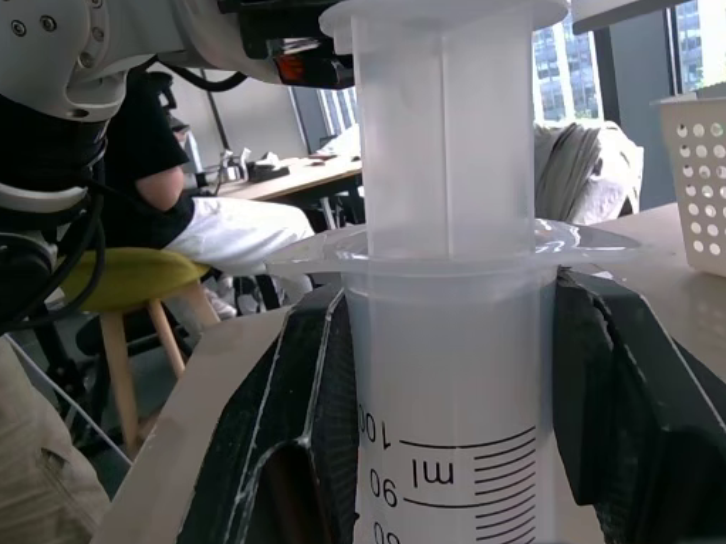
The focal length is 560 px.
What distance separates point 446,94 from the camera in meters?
0.078

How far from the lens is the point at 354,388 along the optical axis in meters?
0.093

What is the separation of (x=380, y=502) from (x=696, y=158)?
1.290 feet

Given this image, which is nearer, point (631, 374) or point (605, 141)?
point (631, 374)

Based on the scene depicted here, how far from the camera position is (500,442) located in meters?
0.085

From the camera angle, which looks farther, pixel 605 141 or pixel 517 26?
pixel 605 141

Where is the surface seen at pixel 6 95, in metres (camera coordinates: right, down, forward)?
(-0.134, -0.066, 0.213)

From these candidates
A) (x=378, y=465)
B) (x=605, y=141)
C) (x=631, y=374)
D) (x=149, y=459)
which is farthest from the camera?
(x=605, y=141)

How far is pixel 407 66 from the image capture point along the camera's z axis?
0.078 meters

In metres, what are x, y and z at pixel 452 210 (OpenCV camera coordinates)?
(0.013, -0.009, 0.082)

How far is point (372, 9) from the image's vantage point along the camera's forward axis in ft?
0.251

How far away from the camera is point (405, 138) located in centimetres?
8.1

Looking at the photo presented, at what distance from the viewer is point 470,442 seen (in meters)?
0.085

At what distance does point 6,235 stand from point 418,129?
24.6 centimetres

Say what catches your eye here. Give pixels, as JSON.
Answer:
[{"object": "seated person", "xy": [215, 229]}, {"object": "clear syringe", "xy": [441, 470]}]

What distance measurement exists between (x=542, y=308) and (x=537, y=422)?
0.061ft

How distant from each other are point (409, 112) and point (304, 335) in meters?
0.035

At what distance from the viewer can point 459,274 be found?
81 millimetres
